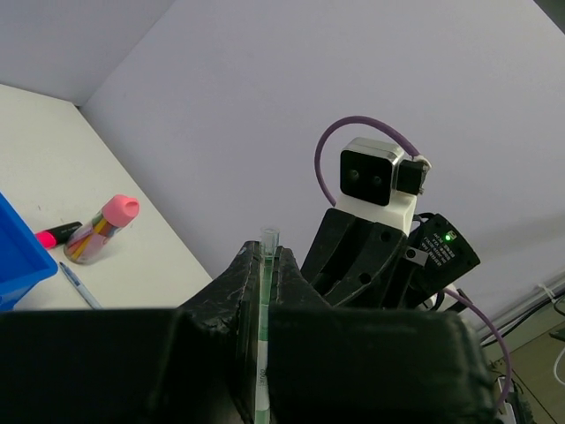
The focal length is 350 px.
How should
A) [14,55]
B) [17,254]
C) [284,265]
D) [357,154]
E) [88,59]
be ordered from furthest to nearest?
[88,59] > [14,55] > [17,254] > [357,154] > [284,265]

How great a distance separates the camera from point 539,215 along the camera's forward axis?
2.252 feet

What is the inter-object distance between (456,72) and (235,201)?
21.28 inches

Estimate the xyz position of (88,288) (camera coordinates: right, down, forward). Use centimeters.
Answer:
(-28.6, 10.8, 50.8)

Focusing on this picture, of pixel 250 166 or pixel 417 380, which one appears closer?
pixel 417 380

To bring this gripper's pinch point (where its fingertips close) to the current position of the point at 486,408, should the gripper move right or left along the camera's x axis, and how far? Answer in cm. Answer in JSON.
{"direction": "right", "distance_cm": 2.4}

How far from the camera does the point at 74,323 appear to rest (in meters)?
0.033

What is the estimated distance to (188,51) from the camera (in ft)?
2.611

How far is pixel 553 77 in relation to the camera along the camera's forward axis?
65.2 cm

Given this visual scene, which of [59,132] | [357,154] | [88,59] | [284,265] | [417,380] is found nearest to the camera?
[417,380]

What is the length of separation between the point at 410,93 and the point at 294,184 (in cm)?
30.8

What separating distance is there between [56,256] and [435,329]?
58.1 cm

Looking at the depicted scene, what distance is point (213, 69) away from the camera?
2.588 feet

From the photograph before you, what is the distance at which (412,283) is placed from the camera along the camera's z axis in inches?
11.81

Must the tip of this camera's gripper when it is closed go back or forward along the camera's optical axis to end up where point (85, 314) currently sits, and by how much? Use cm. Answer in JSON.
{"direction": "back", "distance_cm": 11.5}

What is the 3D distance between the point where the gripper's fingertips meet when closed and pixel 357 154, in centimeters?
12.7

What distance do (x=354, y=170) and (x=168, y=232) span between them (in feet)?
2.047

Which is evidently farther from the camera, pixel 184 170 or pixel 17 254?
pixel 184 170

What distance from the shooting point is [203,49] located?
2.584 feet

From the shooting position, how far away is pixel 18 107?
0.660 m

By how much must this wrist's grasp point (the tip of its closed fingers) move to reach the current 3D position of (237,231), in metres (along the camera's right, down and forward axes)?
(-0.102, 0.023, 0.676)

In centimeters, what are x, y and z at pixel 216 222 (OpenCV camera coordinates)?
(-15.8, 1.7, 83.2)

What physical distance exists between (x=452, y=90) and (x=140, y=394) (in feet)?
2.613

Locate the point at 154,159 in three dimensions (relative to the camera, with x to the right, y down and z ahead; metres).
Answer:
(-0.315, -0.136, 0.847)

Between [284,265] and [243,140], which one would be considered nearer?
[284,265]

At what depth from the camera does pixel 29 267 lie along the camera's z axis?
0.381 m

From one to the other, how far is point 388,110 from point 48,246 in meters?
0.656
